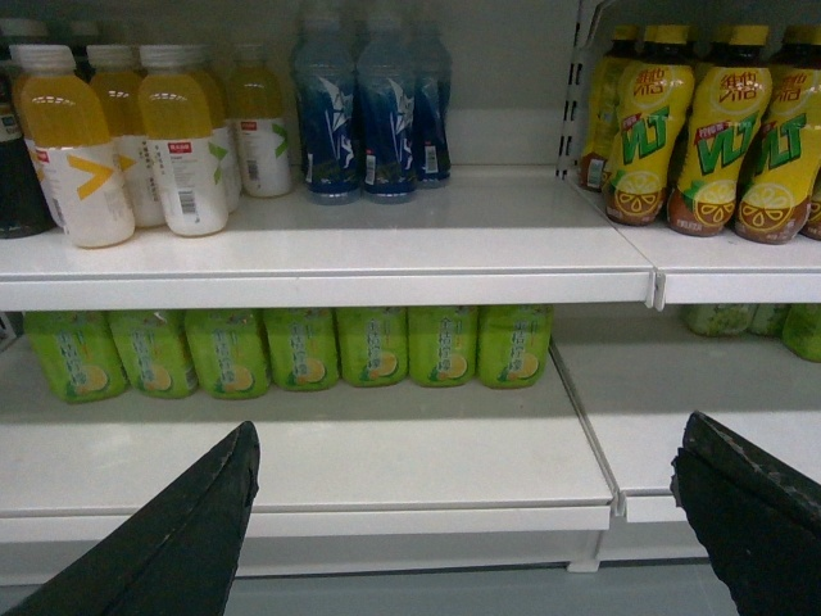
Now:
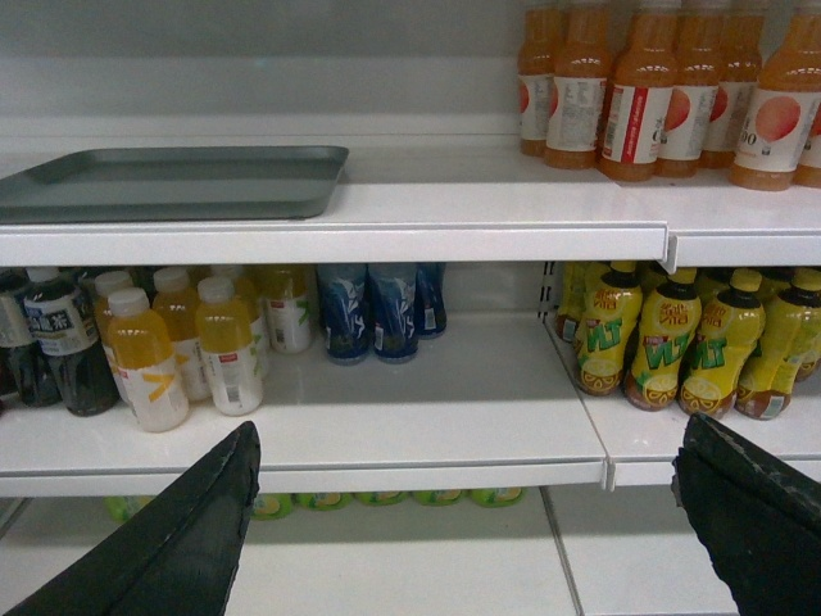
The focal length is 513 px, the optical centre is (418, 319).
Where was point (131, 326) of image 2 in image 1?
[51, 92]
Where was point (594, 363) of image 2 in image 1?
[631, 178]
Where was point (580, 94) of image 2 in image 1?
out of view
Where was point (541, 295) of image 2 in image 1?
[561, 148]
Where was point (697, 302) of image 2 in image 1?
[766, 71]
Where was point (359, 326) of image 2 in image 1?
[347, 153]
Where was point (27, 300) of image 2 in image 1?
out of view
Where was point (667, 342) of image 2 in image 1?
[728, 128]
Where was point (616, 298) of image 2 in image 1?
[662, 78]
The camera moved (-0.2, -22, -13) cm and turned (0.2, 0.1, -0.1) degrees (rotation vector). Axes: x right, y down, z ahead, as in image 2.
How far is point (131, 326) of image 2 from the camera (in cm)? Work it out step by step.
In image 1: (51, 92)
Lens distortion: small
Without the rotation = (51, 92) rotated by (-0.2, -0.1, 0.1) degrees = (51, 93)
Shift in y = 93 - 326 = -233 px
Pixels from centre = 93 - 319 = -226 px
Depth = (focal length * move down - pixels from centre * move ahead) / shift = (513 * (-22) - (-226) * (-13)) / (-233) = (-11286 - 2938) / (-233) = -14224 / (-233) = 61.0 cm
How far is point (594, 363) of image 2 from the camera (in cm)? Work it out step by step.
In image 1: (631, 178)
Lens distortion: small
Without the rotation = (631, 178) rotated by (-0.2, -0.1, 0.1) degrees = (630, 180)
Shift in y = 180 - 363 = -183 px
Pixels from centre = 180 - 319 = -139 px
Depth = (focal length * move down - pixels from centre * move ahead) / shift = (513 * (-22) - (-139) * (-13)) / (-183) = (-11286 - 1807) / (-183) = -13093 / (-183) = 71.5 cm
